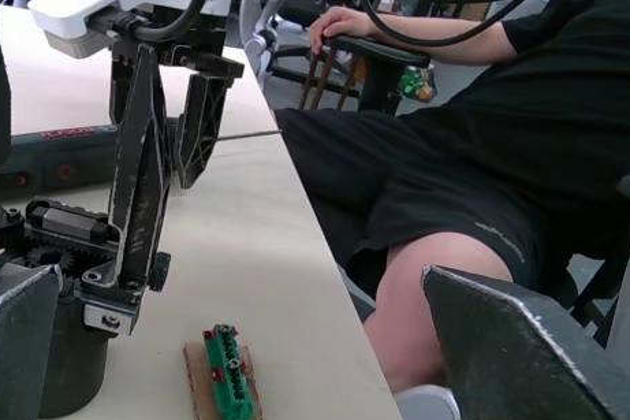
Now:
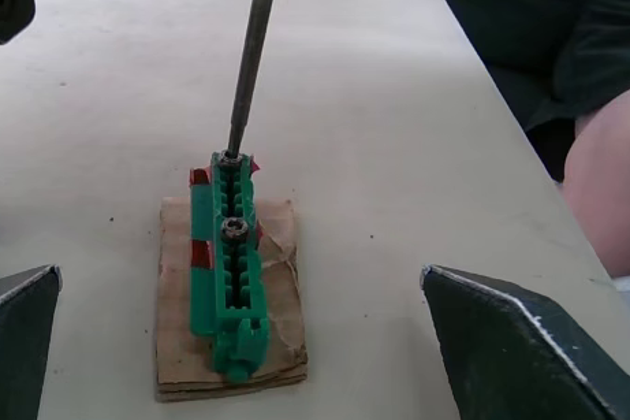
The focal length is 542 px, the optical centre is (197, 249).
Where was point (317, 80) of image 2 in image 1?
[252, 271]
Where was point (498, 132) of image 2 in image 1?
[345, 309]
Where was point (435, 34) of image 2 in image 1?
[313, 244]
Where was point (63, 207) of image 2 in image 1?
[132, 344]
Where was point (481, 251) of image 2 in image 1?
[336, 373]
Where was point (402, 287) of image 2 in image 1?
[302, 391]
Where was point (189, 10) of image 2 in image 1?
[172, 215]
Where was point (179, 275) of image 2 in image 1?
[202, 383]
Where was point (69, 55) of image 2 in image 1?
hidden
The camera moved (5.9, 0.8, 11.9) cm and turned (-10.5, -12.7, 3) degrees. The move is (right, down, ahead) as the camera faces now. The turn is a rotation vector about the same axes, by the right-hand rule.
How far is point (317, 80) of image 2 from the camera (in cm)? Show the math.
Match in image 1: (252, 271)
Lens distortion: small
Without the rotation = (252, 271) rotated by (10.5, 12.7, -3) degrees = (378, 163)
Disparity in y = 163 - 80 = 83 px
Pixels from centre = 163 - 249 = -86 px
Depth = (focal length * move down - pixels from centre * move ahead) / disparity = (542 * 0.8 - (-86) * 11.9) / 83 = (433.6 - (-1023.4)) / 83 = 1457 / 83 = 17.6 cm
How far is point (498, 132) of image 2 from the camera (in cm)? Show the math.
Match in image 1: (345, 309)
Lens distortion: small
Without the rotation = (345, 309) rotated by (10.5, 12.7, -3) degrees = (485, 198)
Disparity in y = 198 - 132 = 66 px
Pixels from centre = 198 - 249 = -51 px
Depth = (focal length * move down - pixels from centre * move ahead) / disparity = (542 * 0.8 - (-51) * 11.9) / 66 = (433.6 - (-606.9)) / 66 = 1040.5 / 66 = 15.8 cm
